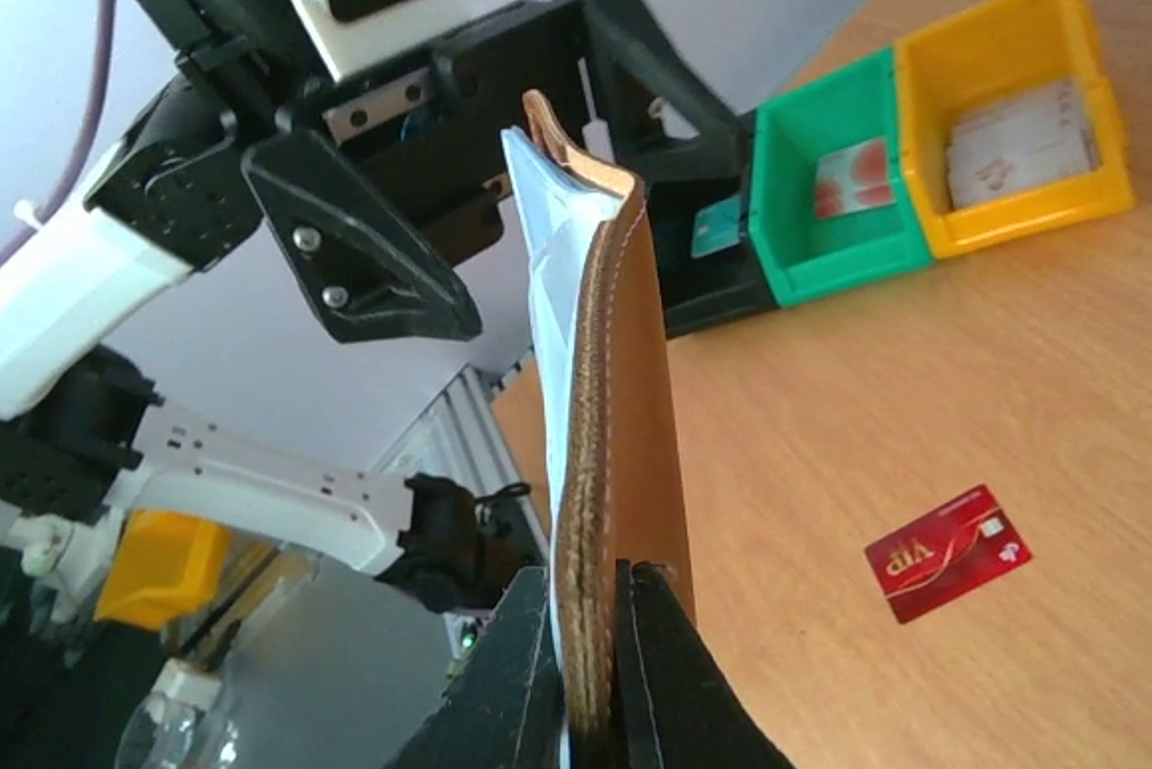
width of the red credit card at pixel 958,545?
about 4.9 cm
